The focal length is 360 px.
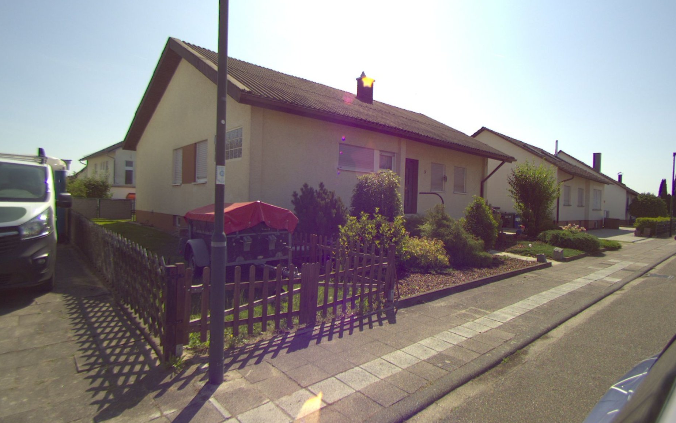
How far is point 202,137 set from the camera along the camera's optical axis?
11.2 metres

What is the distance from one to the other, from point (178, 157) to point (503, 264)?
11.2 meters

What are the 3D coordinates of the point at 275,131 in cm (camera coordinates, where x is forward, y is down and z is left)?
(946, -202, 165)

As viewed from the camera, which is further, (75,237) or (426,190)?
(426,190)

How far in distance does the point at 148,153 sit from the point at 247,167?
9370 millimetres

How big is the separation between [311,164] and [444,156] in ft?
25.2

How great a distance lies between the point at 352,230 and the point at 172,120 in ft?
32.0

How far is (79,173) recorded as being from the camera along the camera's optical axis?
66.0 ft

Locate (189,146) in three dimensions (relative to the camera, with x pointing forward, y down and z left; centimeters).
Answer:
(1206, -209, 499)

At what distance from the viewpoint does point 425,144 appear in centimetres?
1476

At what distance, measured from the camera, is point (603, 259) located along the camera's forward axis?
35.7 ft

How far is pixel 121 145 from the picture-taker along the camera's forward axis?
1749 cm

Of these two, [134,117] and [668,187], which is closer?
[134,117]

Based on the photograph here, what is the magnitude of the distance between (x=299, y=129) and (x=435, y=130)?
7274mm

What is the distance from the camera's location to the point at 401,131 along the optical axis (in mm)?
11735

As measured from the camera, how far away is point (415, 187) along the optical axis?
577 inches

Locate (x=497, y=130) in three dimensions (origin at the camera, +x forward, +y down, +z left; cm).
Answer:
(2762, -589, -1206)

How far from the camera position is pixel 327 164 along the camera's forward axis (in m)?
10.7

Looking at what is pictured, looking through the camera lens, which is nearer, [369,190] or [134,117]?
[369,190]

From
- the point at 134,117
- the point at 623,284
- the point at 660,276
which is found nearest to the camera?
the point at 623,284

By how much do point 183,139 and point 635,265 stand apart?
1410cm

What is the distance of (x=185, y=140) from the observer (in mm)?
12267

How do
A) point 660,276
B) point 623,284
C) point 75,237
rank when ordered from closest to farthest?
point 623,284
point 660,276
point 75,237
